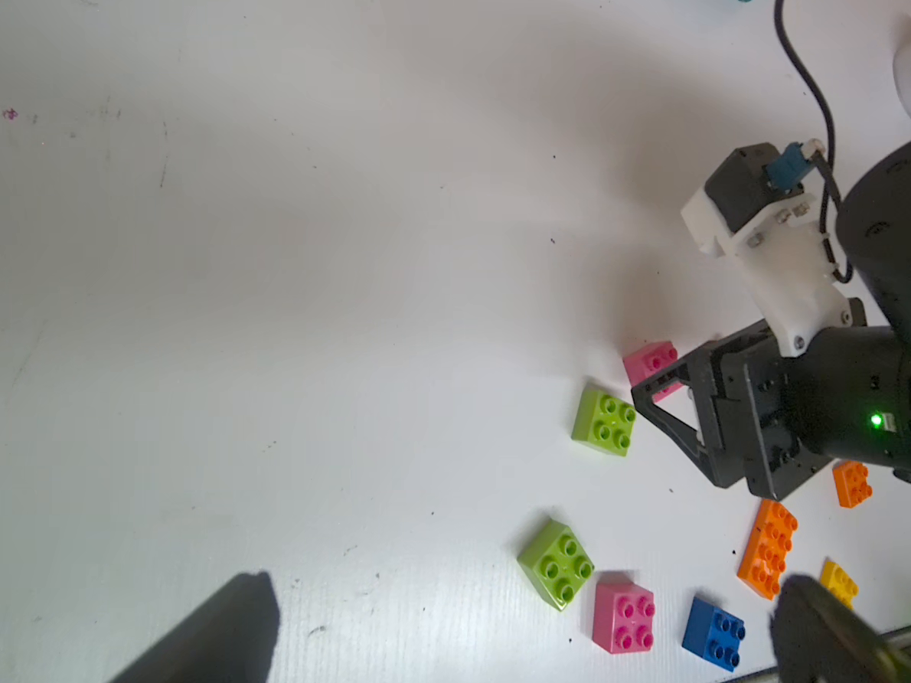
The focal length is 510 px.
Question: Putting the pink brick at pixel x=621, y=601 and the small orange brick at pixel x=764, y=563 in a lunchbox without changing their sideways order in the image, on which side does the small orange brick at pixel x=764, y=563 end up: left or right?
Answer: Right.

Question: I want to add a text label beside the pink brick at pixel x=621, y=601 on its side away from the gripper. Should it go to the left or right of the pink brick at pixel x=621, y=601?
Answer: Right.

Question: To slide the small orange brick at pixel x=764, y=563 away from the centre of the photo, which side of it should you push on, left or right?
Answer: Left.

